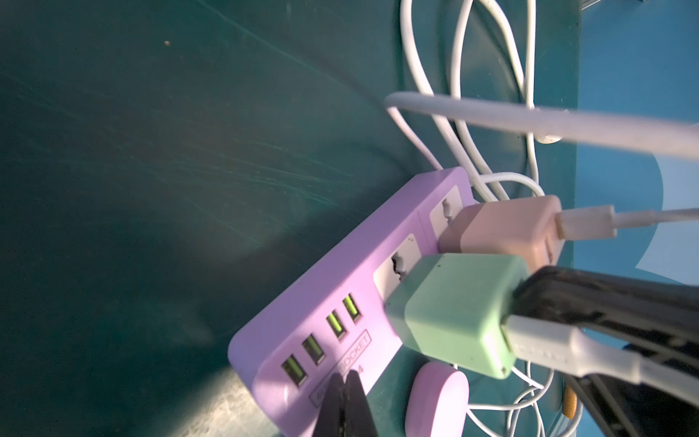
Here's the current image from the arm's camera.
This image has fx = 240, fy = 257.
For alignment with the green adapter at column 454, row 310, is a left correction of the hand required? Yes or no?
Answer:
No.
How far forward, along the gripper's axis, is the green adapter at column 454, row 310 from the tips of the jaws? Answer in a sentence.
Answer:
Looking down the gripper's axis, the fingertips are behind the green adapter at column 454, row 310 by 1 centimeter.
